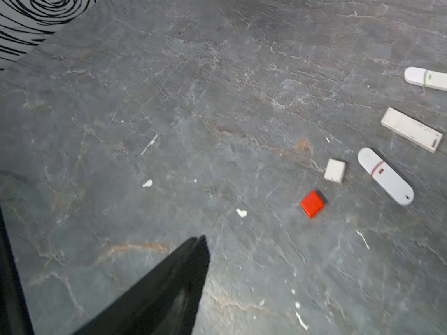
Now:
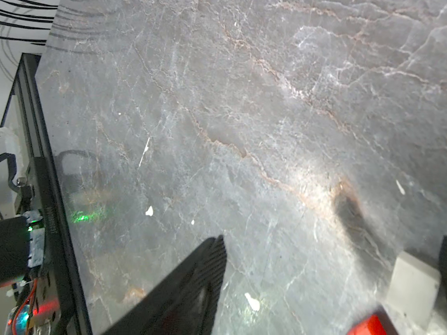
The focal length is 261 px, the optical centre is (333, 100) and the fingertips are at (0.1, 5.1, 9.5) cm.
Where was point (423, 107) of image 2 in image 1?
[338, 111]
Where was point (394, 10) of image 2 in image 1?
[328, 77]
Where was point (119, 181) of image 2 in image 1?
[110, 169]
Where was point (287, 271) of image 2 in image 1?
[267, 188]
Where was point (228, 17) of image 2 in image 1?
[241, 71]
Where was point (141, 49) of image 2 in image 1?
[159, 81]
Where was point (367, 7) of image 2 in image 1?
[317, 75]
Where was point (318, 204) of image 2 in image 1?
[289, 153]
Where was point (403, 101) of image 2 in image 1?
[330, 109]
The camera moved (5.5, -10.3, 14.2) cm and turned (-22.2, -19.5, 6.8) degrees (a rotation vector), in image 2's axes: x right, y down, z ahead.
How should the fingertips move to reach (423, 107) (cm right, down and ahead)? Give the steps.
Match in image 1: (338, 111)
Lens distortion: small
Corrected for the turn = (338, 111) rotated by (22.2, 19.5, -6.8) degrees = (430, -4)
Shift in y = -4 - 107 = -111 px
Pixels from centre = -4 - 100 = -104 px
Depth = (focal length · move down - pixels from centre · move ahead) / shift = (261 · (-10.3) - (-104) · 14.2) / (-111) = (-2688.3 - (-1476.8)) / (-111) = -1211.5 / (-111) = 10.9 cm
Right of the camera = (x - centre x) · depth / focal length = (423 - 333) · 10.9 / 261 = 3.8 cm
Down from the camera = (y - centre y) · depth / focal length = (107 - 100) · 10.9 / 261 = 0.3 cm
Offset = (right, down, depth) - fingertips = (3.8, 0.3, 10.9) - (0.1, 5.1, 9.5) = (3.7, -4.8, 1.4) cm
Would the fingertips close on that exact spot? no
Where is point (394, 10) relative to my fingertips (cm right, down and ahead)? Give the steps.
Match in image 1: (328, 77)
Lens distortion: small
Corrected for the turn = (328, 77) rotated by (22.2, 19.5, -6.8) degrees = (416, -45)
Shift in y = -45 - 10 = -55 px
Pixels from centre = -45 - 100 = -145 px
Depth = (focal length · move down - pixels from centre · move ahead) / shift = (261 · (-10.3) - (-145) · 14.2) / (-55) = (-2688.3 - (-2059)) / (-55) = -629.3 / (-55) = 11.4 cm
Right of the camera ≈ 2.7 cm
Down from the camera ≈ -3.7 cm
Offset = (right, down, depth) - fingertips = (2.7, -3.7, 11.4) - (0.1, 5.1, 9.5) = (2.6, -8.8, 1.9) cm
Would the fingertips close on that exact spot? no
